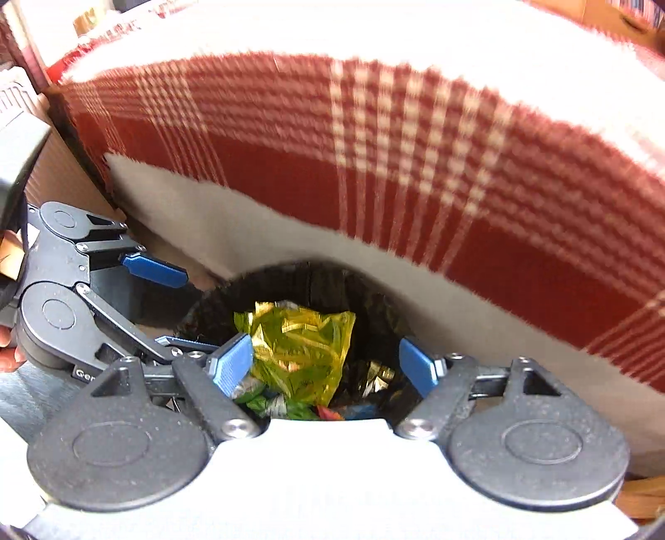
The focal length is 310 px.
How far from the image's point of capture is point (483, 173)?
0.124 m

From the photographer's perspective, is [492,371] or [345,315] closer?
[492,371]

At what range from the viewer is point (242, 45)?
0.146 meters

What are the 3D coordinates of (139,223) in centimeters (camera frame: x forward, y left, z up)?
(86.8, 61.4, 13.3)

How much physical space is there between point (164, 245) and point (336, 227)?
2.583ft

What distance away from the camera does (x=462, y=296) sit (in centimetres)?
28.7

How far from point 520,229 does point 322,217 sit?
14.3 cm

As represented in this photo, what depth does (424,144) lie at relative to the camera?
0.437 ft

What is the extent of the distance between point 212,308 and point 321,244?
0.159 metres

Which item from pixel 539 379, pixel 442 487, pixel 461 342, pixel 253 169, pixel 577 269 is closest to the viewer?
pixel 442 487

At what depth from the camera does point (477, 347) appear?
34.4 cm

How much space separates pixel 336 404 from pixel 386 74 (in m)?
0.405

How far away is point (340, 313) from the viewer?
396 mm

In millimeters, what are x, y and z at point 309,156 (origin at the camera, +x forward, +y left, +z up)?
(184, 12, 67)

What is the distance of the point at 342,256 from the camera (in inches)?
14.24

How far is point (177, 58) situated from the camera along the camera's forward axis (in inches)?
6.71

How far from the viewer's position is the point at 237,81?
16.2 centimetres

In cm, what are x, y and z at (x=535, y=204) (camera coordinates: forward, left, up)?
(11.7, -9.5, 2.7)

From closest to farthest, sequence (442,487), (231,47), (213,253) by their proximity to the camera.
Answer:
(442,487)
(231,47)
(213,253)

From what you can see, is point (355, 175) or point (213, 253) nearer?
point (355, 175)

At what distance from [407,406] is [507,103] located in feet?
0.975

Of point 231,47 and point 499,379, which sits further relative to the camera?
point 231,47

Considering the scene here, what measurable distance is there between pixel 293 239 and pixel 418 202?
0.251m
